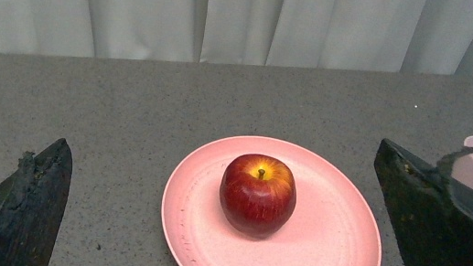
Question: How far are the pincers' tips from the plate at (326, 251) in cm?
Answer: About 34.5 centimetres.

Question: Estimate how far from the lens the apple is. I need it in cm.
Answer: About 35.2 centimetres.

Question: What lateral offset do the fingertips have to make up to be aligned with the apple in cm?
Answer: Right 5.8 centimetres.

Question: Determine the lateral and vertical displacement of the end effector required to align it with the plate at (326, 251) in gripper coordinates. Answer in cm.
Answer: Right 13.6 centimetres, down 27.4 centimetres.

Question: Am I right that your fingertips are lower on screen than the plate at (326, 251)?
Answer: No.

